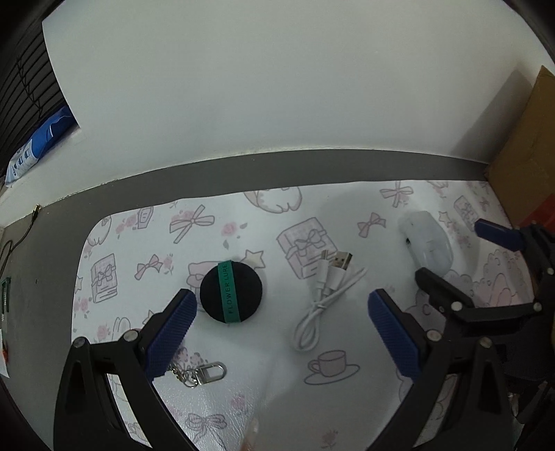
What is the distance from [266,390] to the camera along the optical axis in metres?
0.106

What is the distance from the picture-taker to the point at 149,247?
0.508 feet

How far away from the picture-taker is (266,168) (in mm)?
195

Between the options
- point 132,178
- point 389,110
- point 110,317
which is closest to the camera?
point 110,317

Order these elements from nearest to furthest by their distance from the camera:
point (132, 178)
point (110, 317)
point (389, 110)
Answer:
1. point (110, 317)
2. point (389, 110)
3. point (132, 178)

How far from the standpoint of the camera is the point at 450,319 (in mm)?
83

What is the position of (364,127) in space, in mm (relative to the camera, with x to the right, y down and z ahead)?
(84, -104, 188)

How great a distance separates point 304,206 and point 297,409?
15.2 centimetres

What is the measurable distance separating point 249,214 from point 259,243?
0.089 ft

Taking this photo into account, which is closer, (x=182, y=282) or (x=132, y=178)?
(x=182, y=282)

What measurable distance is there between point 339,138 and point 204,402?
0.257 meters

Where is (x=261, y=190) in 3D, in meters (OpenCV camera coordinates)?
(-0.018, -0.034, 0.182)

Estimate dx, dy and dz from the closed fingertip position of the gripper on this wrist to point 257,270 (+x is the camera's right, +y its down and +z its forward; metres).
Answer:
(-0.017, -0.006, 0.016)

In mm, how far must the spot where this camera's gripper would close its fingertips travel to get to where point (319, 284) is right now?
26

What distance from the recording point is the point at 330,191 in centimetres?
18.1

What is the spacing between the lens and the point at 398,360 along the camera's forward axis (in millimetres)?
70

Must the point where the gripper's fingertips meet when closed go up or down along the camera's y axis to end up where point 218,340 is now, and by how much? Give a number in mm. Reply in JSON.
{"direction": "down", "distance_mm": 38}

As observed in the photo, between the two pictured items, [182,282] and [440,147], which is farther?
[440,147]

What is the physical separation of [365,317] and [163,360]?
0.124 meters

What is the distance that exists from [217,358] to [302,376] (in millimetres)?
56

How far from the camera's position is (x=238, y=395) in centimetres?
10.3

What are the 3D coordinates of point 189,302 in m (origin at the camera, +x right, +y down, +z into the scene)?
(-0.050, 0.039, 0.102)

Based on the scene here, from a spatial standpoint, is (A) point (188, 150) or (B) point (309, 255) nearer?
(B) point (309, 255)

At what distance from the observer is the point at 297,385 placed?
108 millimetres

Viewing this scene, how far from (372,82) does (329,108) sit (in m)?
0.049

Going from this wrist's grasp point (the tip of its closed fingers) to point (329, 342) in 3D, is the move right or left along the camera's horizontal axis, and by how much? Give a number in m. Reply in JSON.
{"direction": "right", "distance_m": 0.031}

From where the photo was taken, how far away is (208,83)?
134 millimetres
